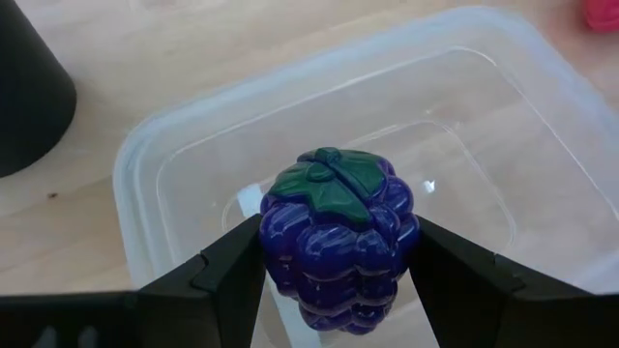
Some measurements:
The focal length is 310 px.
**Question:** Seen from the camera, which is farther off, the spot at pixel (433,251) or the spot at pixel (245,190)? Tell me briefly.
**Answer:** The spot at pixel (245,190) is deeper.

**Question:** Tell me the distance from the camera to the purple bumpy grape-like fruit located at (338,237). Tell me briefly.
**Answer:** Estimated at 0.075 m.

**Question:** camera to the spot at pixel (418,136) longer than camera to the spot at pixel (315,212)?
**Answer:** Yes

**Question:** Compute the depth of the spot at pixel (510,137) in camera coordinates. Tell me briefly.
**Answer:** It's 0.171 m away.

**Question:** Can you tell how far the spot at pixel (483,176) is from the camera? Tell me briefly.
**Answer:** 0.163 m from the camera.

